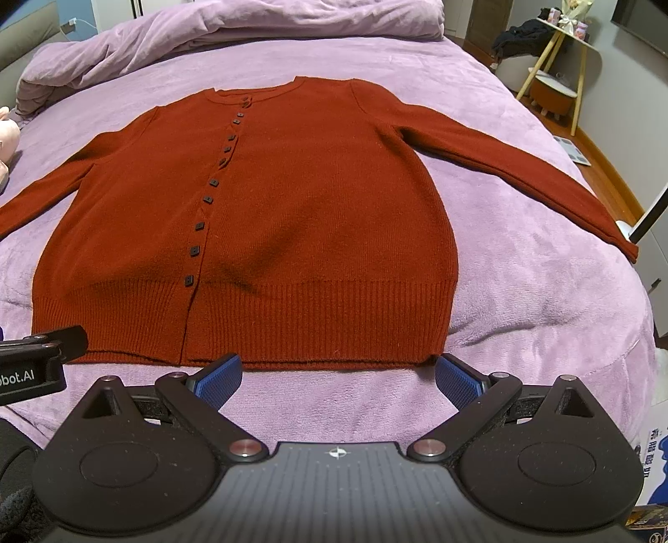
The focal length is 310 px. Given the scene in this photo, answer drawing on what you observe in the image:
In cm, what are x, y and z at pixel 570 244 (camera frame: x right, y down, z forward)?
(26.6, -4.5, 28.4)

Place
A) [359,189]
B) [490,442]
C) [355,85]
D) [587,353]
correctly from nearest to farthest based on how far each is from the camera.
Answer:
1. [490,442]
2. [587,353]
3. [359,189]
4. [355,85]

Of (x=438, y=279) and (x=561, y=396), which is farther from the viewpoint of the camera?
(x=438, y=279)

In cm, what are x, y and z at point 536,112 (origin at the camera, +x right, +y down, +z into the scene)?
(139.1, -120.0, 162.1)

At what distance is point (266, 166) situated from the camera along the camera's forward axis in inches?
13.49

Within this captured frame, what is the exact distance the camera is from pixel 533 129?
1.454ft

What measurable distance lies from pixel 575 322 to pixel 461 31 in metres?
3.814

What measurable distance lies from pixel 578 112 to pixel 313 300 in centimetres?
218.2

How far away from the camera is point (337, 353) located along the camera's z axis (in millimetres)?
237

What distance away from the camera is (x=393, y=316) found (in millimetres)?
244

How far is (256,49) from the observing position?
0.640 m

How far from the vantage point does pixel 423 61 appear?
585 millimetres

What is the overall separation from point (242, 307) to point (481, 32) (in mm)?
3553

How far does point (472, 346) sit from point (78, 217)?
19.21 inches

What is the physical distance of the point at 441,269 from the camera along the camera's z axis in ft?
0.856

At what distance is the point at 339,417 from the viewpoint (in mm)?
213

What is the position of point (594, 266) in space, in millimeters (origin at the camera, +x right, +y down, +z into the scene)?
(295, -19, 270)

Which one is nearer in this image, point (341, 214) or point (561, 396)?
point (561, 396)

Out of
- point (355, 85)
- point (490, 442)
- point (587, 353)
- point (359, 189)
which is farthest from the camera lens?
point (355, 85)

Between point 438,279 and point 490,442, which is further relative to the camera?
point 438,279

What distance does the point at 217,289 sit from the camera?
26.1cm

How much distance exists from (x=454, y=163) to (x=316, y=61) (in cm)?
44.6

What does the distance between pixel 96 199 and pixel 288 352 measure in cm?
35.0
